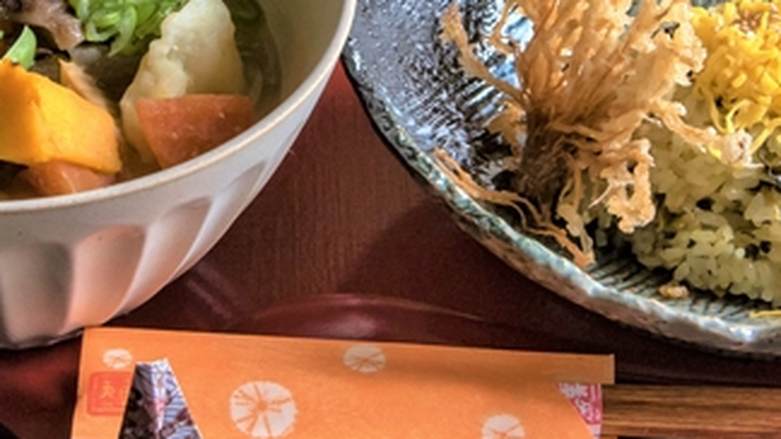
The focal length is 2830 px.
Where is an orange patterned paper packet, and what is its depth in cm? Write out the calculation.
Pixel: (360, 396)
Edge pixels: (80, 372), (596, 416)
Size in the image = √((596 − 80)² + (416 − 372)²) = 518 px
True size ≈ 11.8 cm
Depth = focal length × true size ÷ size in the image = 2830 × 11.8 ÷ 518 = 64.5 cm
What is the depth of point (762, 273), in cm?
67.1
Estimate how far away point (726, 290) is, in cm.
67.6
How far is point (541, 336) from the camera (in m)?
0.670
